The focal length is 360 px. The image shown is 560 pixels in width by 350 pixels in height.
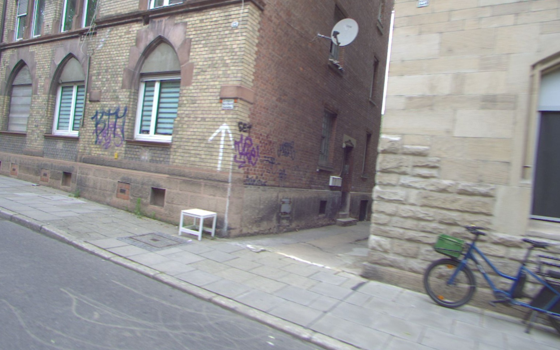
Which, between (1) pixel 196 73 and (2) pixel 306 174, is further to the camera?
(2) pixel 306 174

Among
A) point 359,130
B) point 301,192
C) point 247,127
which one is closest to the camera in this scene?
point 247,127

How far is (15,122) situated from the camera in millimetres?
12880

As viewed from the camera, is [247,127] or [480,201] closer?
[480,201]

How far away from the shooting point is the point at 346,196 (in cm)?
1407

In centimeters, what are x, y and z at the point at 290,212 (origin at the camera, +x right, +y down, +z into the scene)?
(27, 96, 960)

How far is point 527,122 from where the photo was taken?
4865mm

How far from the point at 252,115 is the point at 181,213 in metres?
2.62

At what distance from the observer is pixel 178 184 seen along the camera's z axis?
7960 millimetres

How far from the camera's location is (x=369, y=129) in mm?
15532

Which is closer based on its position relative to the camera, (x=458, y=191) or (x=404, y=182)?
(x=458, y=191)

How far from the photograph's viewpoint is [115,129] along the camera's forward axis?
9306mm

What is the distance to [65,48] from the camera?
36.5 feet

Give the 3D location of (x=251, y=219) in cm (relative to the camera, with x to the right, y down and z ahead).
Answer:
(-65, 95, 799)

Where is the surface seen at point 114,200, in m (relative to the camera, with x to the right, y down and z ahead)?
(-4.23, 0.62, 9.03)

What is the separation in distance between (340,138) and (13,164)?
1145cm

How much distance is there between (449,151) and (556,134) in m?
1.30

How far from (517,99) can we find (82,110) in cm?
1134

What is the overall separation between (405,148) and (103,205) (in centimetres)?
754

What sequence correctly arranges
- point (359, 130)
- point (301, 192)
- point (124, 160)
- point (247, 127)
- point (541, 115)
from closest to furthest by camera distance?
point (541, 115)
point (247, 127)
point (124, 160)
point (301, 192)
point (359, 130)

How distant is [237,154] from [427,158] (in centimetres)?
374

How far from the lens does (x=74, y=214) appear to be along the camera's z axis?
24.5 feet

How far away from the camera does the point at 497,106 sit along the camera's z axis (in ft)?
16.5
